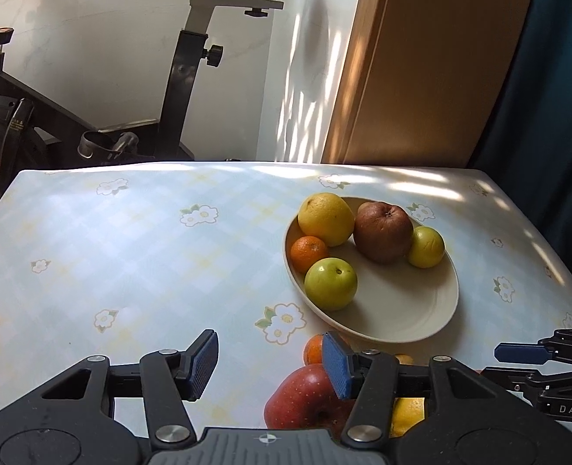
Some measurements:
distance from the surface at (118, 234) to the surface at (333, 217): 9.2 inches
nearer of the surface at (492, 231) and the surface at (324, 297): the surface at (324, 297)
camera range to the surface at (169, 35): 31.9 inches
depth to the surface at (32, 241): 11.8 inches
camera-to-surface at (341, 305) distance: 11.1 inches
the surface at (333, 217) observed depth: 12.7 inches
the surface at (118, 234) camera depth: 13.0 inches
